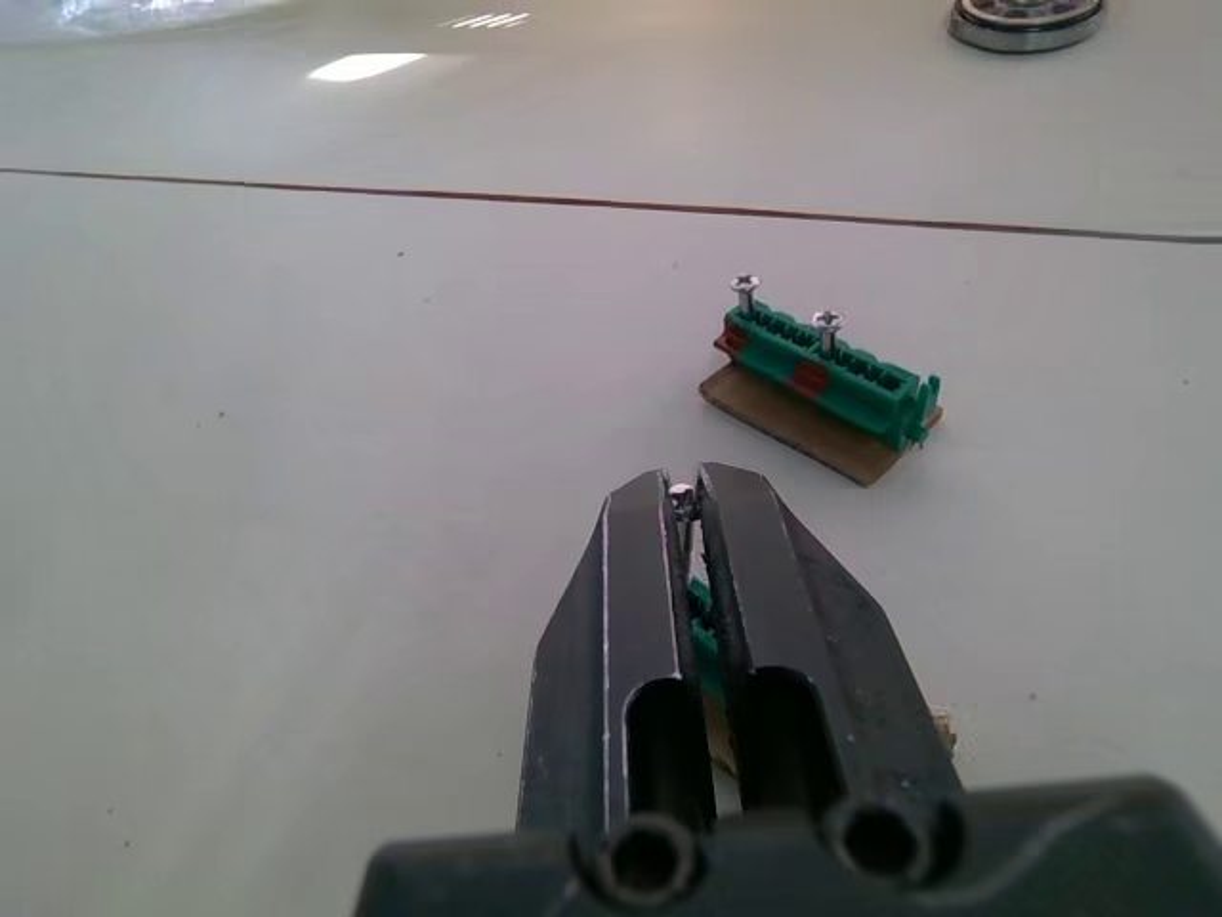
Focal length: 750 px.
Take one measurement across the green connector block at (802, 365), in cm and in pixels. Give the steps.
True size ≈ 4.8 cm
Endpoints: (725, 332), (930, 419)
Apparent size = √((930 − 725)² + (419 − 332)²) = 223 px
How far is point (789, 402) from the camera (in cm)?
16.5
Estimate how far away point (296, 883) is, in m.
0.110
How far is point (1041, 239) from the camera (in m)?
0.201
